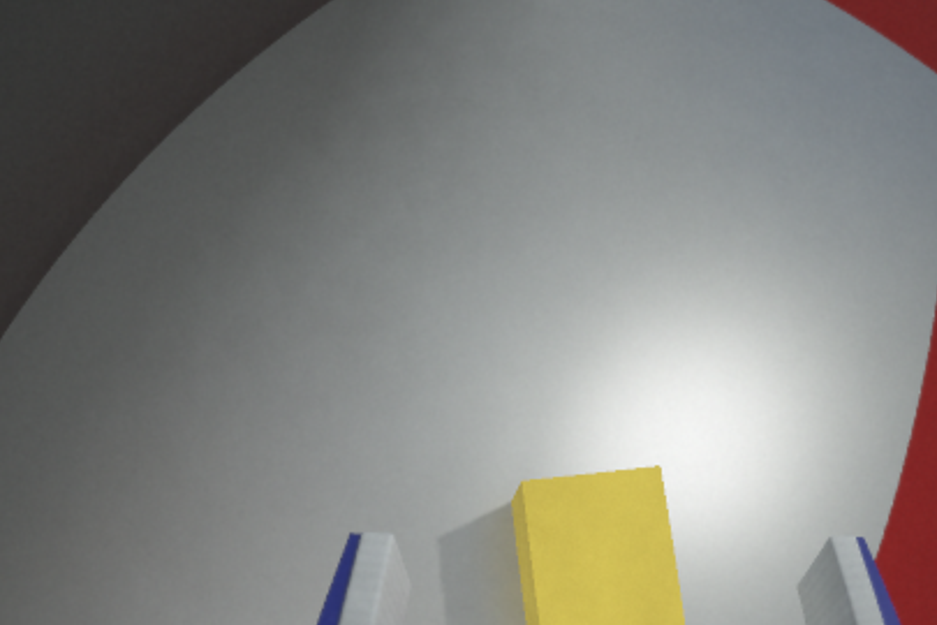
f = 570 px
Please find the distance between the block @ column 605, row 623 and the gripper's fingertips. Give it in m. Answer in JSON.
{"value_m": 0.114}
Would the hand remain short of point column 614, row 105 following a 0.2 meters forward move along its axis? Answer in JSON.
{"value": true}
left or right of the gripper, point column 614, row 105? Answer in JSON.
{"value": "right"}
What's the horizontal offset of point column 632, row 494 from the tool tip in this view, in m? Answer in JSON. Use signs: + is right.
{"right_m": 0.019}
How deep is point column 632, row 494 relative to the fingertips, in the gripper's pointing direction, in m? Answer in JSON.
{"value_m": 0.085}
